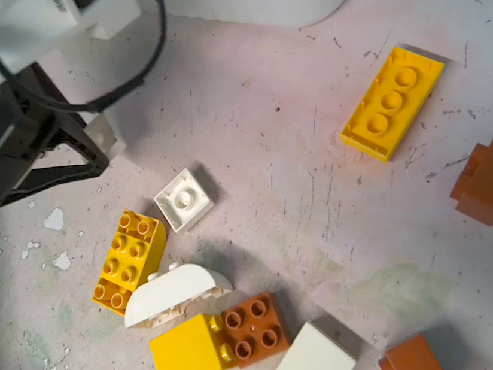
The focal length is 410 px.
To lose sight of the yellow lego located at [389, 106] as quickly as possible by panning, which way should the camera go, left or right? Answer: left
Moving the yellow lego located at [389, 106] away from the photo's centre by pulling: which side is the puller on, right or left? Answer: right
